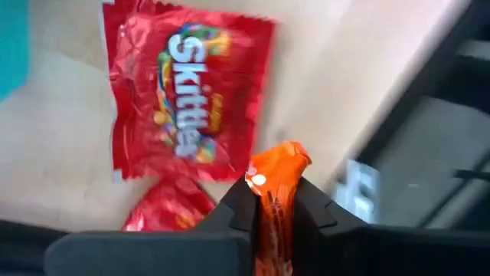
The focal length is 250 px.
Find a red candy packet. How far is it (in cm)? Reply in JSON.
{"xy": [187, 53], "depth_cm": 10.6}
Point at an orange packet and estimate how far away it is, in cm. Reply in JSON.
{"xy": [278, 165], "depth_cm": 8.6}
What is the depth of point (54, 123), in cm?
11.7
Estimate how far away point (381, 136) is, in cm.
14.9
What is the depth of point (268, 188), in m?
0.081
